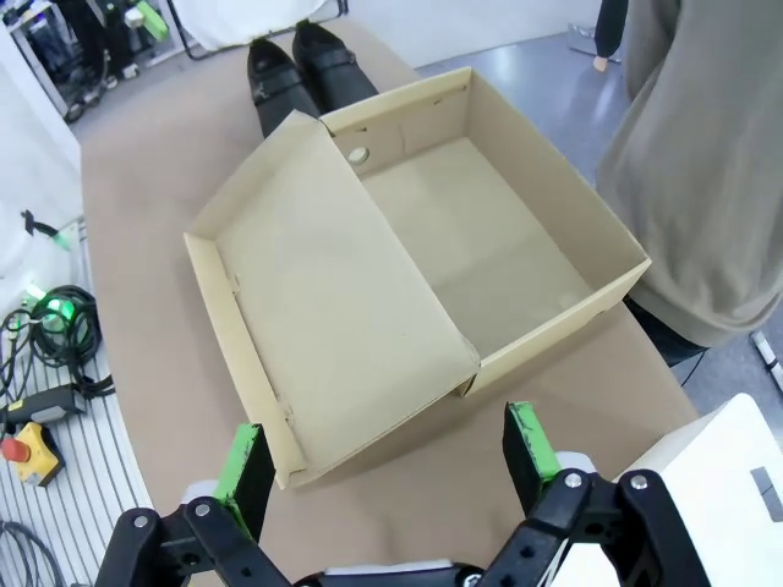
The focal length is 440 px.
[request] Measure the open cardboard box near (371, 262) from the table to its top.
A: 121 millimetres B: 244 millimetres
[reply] A
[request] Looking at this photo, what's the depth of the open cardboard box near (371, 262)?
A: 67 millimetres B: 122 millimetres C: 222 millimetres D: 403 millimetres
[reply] D
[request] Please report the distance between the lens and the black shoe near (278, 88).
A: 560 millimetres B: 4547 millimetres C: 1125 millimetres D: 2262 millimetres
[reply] A
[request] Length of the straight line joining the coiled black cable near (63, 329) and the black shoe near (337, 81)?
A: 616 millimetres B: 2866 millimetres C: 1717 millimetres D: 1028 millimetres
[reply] A
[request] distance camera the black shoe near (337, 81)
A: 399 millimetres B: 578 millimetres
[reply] B
